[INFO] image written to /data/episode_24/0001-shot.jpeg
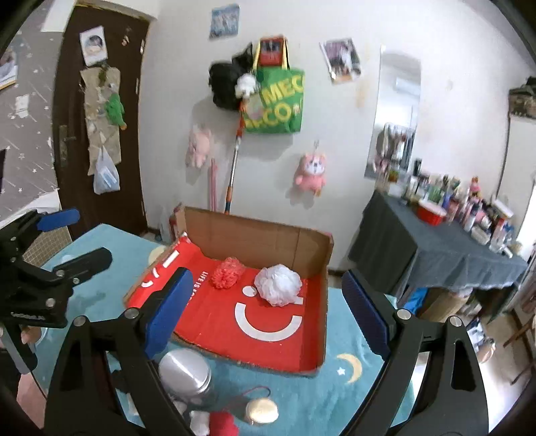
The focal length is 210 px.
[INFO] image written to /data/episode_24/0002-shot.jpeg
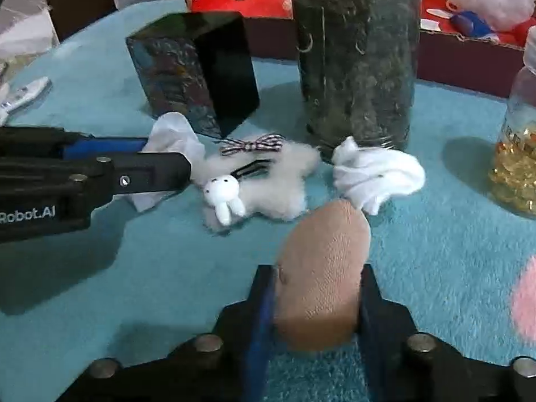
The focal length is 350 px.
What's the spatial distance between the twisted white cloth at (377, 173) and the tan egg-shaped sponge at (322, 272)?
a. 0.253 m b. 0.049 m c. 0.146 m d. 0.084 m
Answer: b. 0.049 m
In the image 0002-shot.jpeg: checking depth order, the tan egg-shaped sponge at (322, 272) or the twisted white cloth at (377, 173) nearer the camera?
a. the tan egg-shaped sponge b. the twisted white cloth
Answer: a. the tan egg-shaped sponge
